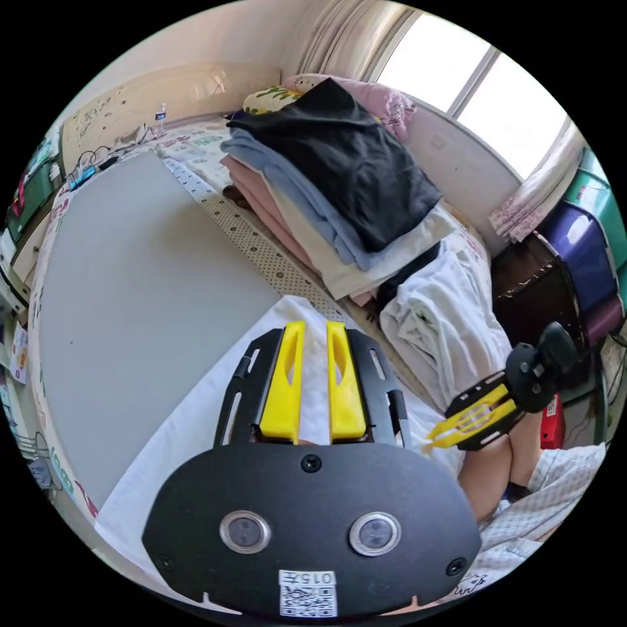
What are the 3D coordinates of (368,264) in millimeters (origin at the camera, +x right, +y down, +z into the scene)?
(77, -81, 261)

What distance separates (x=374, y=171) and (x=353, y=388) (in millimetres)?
338

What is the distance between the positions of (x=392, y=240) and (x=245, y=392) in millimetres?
272

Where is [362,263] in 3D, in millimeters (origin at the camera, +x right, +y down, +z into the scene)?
(68, -82, 260)

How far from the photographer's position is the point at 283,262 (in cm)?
29.0

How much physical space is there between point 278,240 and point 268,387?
29.7 centimetres

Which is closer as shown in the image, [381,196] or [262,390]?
[262,390]

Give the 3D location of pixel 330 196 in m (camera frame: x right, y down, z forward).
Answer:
(0.020, -0.183, 0.239)

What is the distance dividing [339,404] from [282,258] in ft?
0.89

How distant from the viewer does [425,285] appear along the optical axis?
0.807ft

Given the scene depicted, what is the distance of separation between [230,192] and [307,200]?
7.95 inches

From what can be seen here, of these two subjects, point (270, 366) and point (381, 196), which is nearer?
point (270, 366)

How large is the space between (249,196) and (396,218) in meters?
0.27

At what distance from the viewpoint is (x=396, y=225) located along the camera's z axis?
0.25 meters

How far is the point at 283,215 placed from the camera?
0.28m

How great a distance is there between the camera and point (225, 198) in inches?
12.88

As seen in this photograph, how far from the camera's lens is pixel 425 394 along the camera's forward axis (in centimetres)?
27.0

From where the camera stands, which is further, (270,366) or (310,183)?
(310,183)

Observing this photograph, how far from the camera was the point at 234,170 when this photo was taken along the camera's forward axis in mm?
267

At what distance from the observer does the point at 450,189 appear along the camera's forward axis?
34.67 inches

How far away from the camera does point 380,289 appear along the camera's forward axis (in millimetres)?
278
